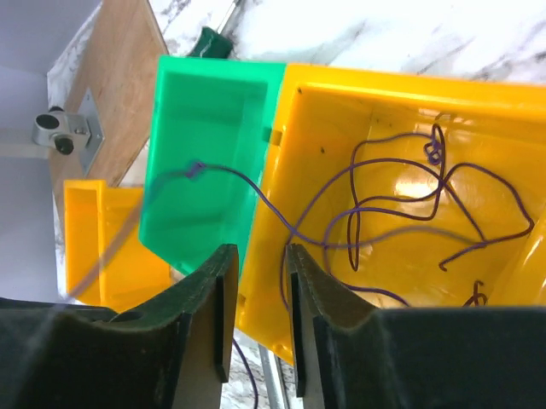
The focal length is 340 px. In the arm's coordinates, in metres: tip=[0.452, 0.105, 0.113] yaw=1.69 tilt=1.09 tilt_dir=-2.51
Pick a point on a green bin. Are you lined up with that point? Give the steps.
Green bin: at (206, 163)
Spot straight below the gripper: (360, 237)
Gap right in the image ≈ -0.124 m
Gap up in the image ≈ 0.057 m
Image right, in the arm's axes = (cos(yaw), sin(yaw)) = (cos(1.69), sin(1.69)) = (-0.119, 0.993)
Image up, in the arm's axes = (-sin(yaw), cos(yaw)) = (-0.993, -0.119)
Move = gap right · image right + gap up · image up = -0.124 · (-0.119, 0.993) + 0.057 · (-0.993, -0.119) = (-0.042, -0.130) m
New position = tip + move = (0.452, 0.105) + (-0.042, -0.130) = (0.410, -0.025) m
Distance to move = √((-0.042)² + (-0.130)²) = 0.137 m
Lined up (within 0.02 m)? 0.137 ≥ 0.02, so no
